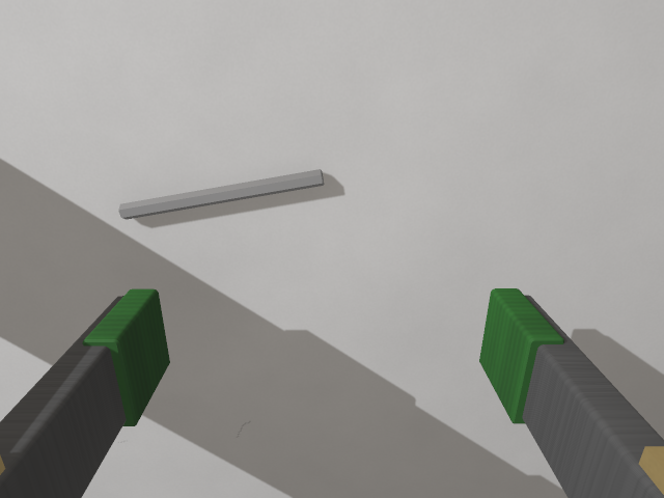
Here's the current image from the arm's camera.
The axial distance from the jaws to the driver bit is 2.1 cm.
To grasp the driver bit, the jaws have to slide left.
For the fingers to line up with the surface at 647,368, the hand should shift 12.3 cm right.
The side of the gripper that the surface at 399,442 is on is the right.
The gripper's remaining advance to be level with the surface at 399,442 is 2.5 cm.
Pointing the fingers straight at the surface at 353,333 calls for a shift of 1.0 cm right and 1.9 cm down.
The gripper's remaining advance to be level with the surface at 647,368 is 2.5 cm.
